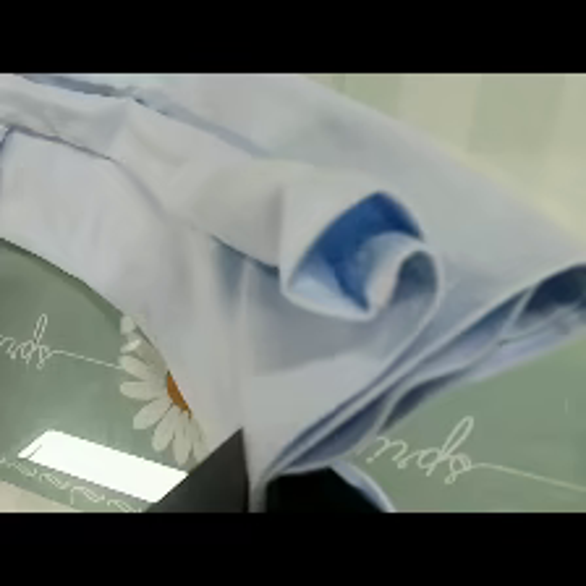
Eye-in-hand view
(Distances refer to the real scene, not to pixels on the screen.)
- Please estimate how far pixel (561, 385) lies from pixel (584, 398).
- 0.013 m
- Please estimate how far pixel (134, 490) lies from pixel (168, 438).
A. 0.062 m B. 0.032 m C. 0.008 m D. 0.016 m
- A. 0.062 m
- Please estimate how far pixel (514, 409) lies from pixel (430, 435).
A. 0.051 m B. 0.072 m
- A. 0.051 m
- Is pixel (561, 385) further back in the scene than pixel (134, 490)?
A. Yes B. No
- B. No
